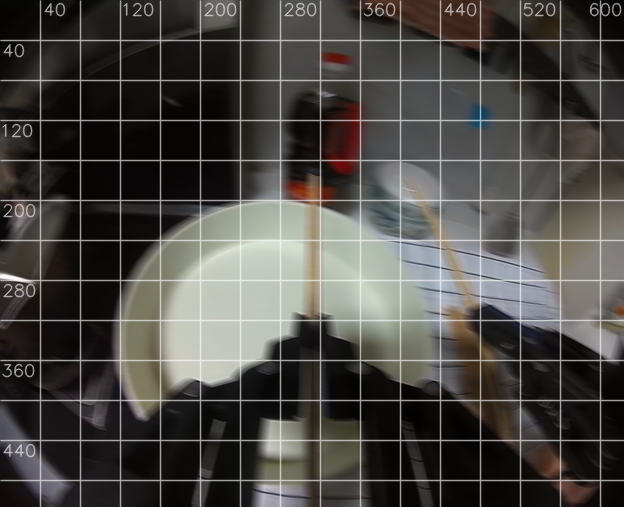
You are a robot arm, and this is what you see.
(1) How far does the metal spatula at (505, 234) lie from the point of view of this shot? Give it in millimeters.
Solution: 358 mm.
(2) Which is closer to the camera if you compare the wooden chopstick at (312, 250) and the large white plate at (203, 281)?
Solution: The wooden chopstick.
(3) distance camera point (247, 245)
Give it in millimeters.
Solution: 307 mm.
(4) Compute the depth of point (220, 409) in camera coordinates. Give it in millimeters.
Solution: 62 mm.
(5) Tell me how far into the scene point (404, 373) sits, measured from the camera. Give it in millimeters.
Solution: 202 mm.
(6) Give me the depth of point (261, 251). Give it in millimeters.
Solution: 305 mm.
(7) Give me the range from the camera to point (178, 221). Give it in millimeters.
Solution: 361 mm.
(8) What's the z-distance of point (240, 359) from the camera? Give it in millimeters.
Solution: 216 mm.
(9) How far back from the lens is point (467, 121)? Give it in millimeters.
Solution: 300 mm.
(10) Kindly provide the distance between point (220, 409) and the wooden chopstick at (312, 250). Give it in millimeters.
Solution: 115 mm.
